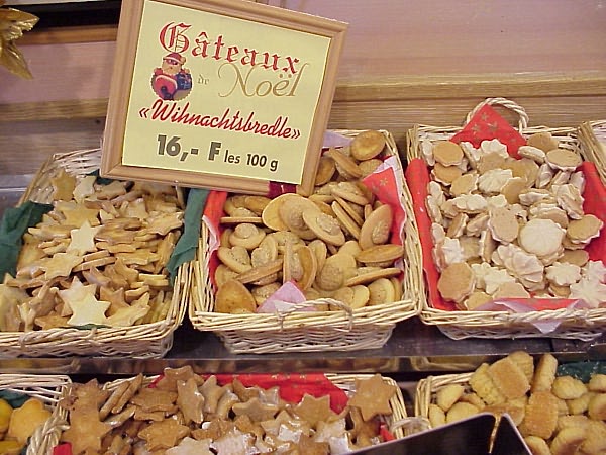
The wicker basket at pixel column 341, row 382 is at a depth of 36.2 inches.
